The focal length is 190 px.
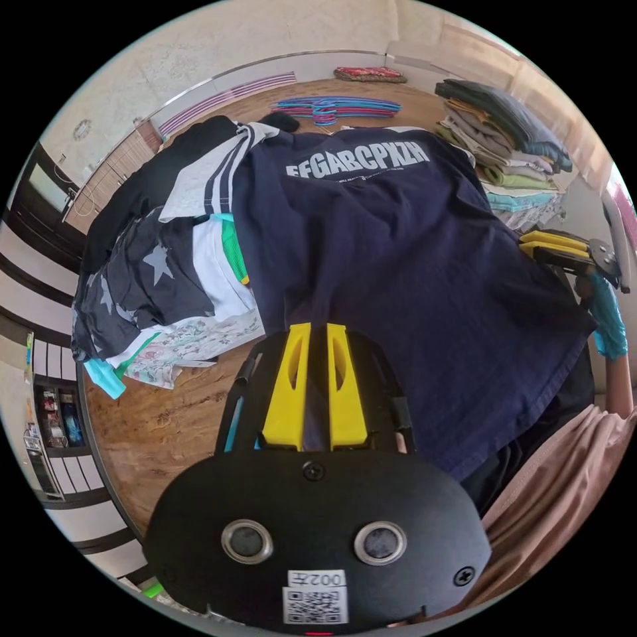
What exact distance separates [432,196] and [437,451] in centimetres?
37.5

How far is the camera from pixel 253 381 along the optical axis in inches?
3.16

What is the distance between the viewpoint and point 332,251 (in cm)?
20.7

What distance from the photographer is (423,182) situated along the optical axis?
0.842 feet

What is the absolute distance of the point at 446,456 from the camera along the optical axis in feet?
0.36

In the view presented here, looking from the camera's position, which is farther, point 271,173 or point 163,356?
point 163,356

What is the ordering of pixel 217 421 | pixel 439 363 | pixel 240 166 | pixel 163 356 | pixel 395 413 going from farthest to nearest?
pixel 217 421 → pixel 163 356 → pixel 240 166 → pixel 439 363 → pixel 395 413

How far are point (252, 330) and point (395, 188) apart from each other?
1.589ft

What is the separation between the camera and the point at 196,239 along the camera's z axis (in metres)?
0.21

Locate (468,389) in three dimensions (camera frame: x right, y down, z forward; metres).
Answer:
(0.137, 0.062, 0.135)

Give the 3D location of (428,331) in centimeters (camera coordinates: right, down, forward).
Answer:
(11.3, 0.9, 17.8)

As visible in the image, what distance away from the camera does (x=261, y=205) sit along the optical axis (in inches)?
7.92

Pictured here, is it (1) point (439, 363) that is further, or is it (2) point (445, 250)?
(2) point (445, 250)

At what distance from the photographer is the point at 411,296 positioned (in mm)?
203

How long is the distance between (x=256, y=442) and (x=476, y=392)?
0.18 m

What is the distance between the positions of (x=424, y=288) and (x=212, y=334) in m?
0.47

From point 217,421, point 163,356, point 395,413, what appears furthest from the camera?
point 217,421

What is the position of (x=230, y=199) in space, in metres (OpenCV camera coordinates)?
(-0.119, -0.161, 0.196)

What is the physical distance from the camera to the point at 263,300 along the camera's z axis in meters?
0.23

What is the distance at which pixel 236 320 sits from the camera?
0.42m

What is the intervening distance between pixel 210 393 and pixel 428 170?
3.708 ft

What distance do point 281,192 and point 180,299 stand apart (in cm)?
22.1
